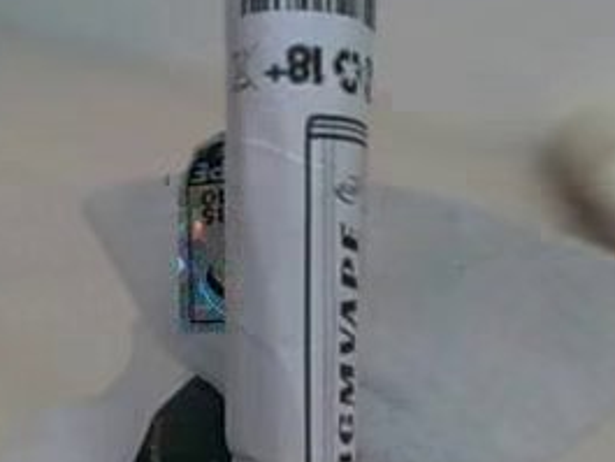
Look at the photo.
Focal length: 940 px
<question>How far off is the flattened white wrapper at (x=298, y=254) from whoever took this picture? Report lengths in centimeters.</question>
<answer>7.7 centimeters.</answer>
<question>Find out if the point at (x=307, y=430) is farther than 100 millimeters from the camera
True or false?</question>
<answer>False.</answer>
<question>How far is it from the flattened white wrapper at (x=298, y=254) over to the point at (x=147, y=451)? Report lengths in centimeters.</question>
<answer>2.2 centimeters.</answer>
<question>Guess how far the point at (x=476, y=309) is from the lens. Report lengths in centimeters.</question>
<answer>10.8 centimeters.</answer>
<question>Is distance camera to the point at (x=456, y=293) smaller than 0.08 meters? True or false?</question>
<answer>False.</answer>
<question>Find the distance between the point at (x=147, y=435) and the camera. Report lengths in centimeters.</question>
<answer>8.2 centimeters.</answer>
